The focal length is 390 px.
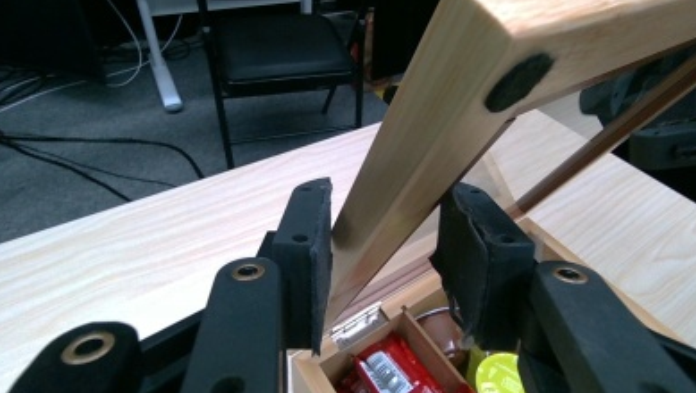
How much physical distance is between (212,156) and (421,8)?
1123 millimetres

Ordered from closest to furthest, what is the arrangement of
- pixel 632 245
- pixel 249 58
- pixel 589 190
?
pixel 632 245 < pixel 589 190 < pixel 249 58

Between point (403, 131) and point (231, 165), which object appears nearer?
point (403, 131)

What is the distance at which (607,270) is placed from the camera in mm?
390

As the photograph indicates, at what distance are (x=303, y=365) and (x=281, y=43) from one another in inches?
44.09

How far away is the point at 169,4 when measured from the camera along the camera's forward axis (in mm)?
1736

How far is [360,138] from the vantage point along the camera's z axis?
0.520 m

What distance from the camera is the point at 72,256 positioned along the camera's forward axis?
35.5cm

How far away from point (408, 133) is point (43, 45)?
1881mm

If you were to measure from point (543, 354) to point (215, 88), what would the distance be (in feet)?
3.742

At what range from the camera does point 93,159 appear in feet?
4.464

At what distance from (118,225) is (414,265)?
29.4 centimetres

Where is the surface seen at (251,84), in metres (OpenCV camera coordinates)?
(-0.266, -0.309, 1.074)

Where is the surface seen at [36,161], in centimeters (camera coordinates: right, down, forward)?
(-106.0, -11.9, 133.0)

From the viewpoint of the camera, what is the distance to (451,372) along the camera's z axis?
0.231m

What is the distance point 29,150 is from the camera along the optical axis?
4.480 feet

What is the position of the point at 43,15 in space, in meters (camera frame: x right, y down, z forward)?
(-1.056, -0.632, 1.352)

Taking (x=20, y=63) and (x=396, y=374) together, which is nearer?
(x=396, y=374)

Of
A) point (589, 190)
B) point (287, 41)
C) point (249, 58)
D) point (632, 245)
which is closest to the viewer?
point (632, 245)

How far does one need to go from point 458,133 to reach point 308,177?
398 mm

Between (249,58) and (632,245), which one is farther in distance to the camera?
(249,58)

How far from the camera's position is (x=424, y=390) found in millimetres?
231

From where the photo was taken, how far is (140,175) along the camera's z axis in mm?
1327
